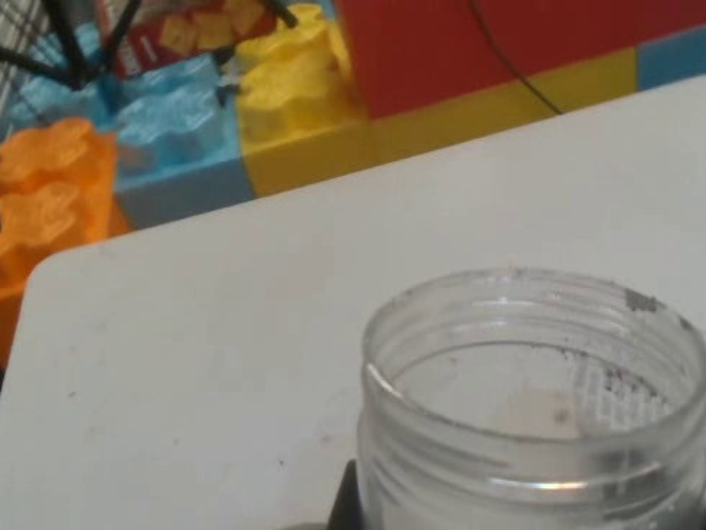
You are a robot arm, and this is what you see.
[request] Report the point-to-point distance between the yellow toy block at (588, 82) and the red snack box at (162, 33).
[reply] Roughly 0.485 m.
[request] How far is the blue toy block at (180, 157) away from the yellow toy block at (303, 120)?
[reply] Roughly 0.137 m.
